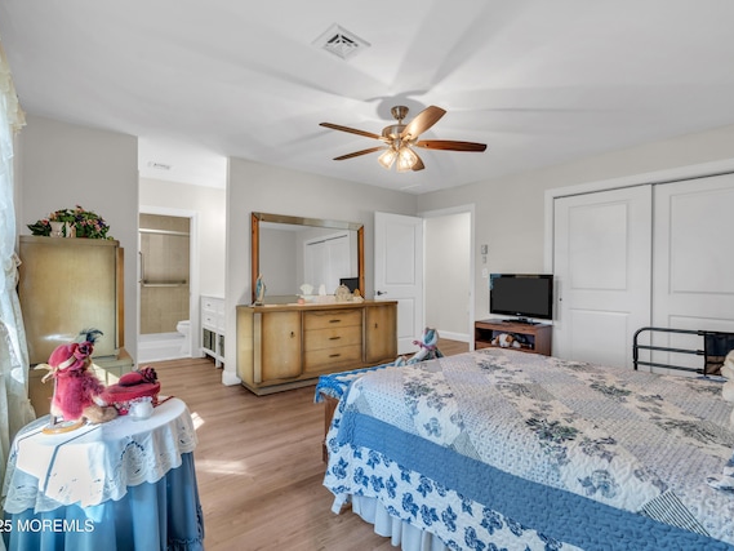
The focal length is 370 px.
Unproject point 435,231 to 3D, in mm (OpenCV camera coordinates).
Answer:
(1379, -876, 7430)

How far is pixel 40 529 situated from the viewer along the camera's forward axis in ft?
4.17

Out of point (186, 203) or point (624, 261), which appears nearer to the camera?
point (624, 261)

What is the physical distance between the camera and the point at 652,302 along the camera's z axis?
136 inches

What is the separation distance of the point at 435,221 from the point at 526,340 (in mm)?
3760

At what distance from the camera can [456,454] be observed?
56.2 inches

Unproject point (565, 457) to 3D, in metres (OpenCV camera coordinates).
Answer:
(0.63, 0.58, 1.17)

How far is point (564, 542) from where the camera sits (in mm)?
1107

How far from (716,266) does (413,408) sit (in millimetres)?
3203

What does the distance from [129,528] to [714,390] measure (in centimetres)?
255

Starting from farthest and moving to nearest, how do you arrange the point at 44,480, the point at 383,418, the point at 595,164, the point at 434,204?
the point at 434,204, the point at 595,164, the point at 383,418, the point at 44,480

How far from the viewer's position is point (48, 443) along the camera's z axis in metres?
1.29

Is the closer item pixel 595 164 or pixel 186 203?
pixel 595 164

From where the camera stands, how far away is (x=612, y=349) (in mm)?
3687

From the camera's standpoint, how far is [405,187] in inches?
209

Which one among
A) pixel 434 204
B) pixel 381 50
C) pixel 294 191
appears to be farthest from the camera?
pixel 434 204

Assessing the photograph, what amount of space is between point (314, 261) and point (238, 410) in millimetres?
1952

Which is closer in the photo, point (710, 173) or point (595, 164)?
point (710, 173)

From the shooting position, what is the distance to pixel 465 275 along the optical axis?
6915 millimetres

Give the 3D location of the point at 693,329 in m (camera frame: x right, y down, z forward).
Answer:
(2.88, 0.48, 3.21)

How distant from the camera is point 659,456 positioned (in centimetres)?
112

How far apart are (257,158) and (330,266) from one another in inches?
60.8

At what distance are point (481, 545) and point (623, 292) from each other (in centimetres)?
323
